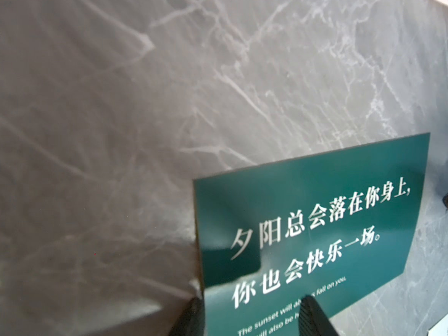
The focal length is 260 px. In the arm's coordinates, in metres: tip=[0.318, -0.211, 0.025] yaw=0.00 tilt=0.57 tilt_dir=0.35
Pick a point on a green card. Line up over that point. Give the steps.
Green card: at (308, 225)
Where the gripper would land: (240, 290)
Offset right in the image ≈ 0.034 m
Offset up in the image ≈ 0.018 m
Image right, in the arm's axes = (cos(yaw), sin(yaw)) = (cos(0.00), sin(0.00)) = (1.000, 0.000)
Image up, in the arm's axes = (-sin(yaw), cos(yaw)) = (0.000, 1.000)
Move = offset right × image right + offset up × image up = 0.034 × (1.000, 0.000) + 0.018 × (0.000, 1.000) = (0.034, 0.018) m
Goal = tip + move = (0.318, -0.211) + (0.034, 0.018) = (0.352, -0.193) m
Distance to move = √(0.034² + 0.018²) = 0.038 m
Lined up before moving (within 0.02 m)? 0.038 ≥ 0.02, so no
